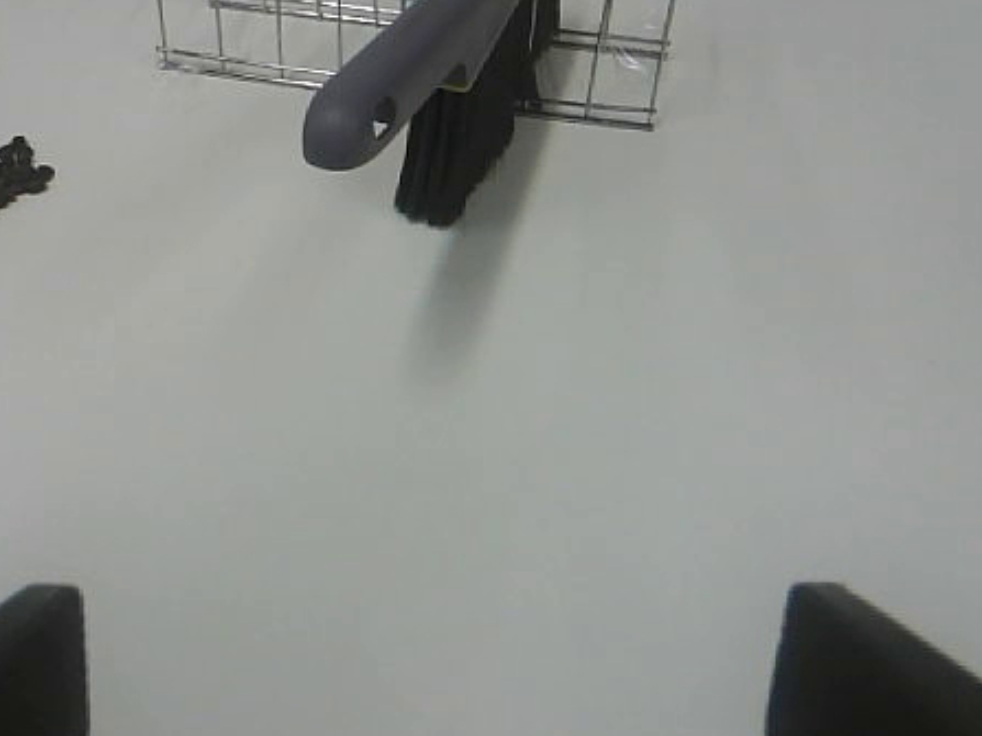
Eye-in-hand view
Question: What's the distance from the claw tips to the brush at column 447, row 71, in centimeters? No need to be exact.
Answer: 39 cm.

